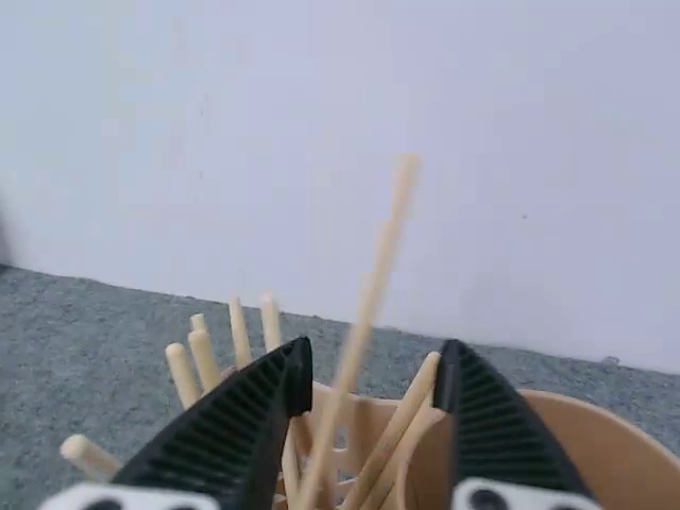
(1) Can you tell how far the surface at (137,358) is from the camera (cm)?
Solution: roughly 38.1 centimeters
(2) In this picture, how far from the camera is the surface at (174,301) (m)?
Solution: roughly 0.439 meters
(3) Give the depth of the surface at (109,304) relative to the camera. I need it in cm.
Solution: roughly 43.5 centimeters
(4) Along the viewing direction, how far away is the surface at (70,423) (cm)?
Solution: roughly 33.1 centimeters
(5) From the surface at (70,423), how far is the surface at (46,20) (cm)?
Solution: roughly 29.0 centimeters
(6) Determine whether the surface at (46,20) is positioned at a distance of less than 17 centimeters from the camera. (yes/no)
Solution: no
